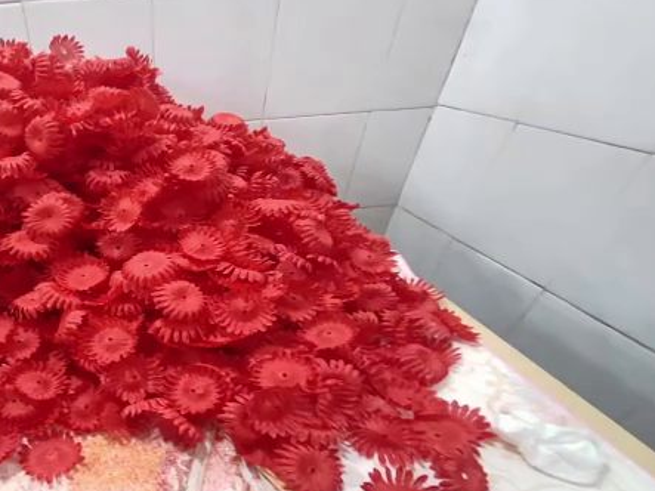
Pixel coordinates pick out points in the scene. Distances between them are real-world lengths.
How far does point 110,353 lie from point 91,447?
80 mm

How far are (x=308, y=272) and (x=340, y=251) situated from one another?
5.0cm

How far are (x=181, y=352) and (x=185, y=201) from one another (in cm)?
15.1

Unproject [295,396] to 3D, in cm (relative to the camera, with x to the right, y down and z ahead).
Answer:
(-1.6, 11.9, 29.4)

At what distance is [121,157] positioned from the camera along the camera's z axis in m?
0.343

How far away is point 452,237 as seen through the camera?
2.609ft

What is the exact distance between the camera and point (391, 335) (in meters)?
0.403

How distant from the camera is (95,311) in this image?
0.971ft

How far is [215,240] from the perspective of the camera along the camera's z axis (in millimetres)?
346

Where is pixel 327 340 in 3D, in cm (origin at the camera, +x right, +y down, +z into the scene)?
(0.0, 8.7, 35.6)

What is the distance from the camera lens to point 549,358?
2.359 ft

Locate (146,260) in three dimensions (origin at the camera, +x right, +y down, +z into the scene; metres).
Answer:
(-0.113, 0.012, 0.303)

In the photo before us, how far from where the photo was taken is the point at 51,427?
254 mm

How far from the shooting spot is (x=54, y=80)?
34.0cm

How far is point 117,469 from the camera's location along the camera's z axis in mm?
249

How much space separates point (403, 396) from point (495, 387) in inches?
2.93
